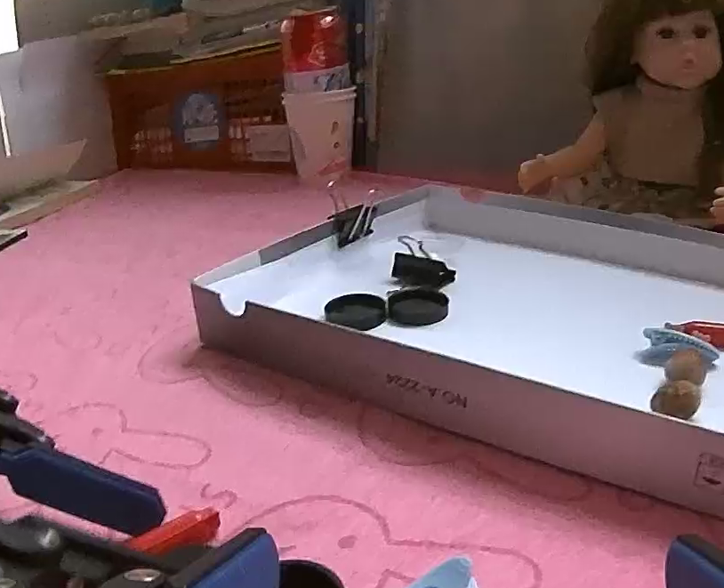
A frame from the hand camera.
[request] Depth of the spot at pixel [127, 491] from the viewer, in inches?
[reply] Somewhere near 8.1 in.
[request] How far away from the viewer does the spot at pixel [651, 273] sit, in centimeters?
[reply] It's about 40.1 cm away.
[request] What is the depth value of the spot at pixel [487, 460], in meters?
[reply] 0.244 m or so.
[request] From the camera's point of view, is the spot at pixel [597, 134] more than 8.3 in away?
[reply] yes
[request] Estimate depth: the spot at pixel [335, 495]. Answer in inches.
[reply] Maybe 9.2 in.
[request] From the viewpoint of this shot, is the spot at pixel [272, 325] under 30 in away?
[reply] yes
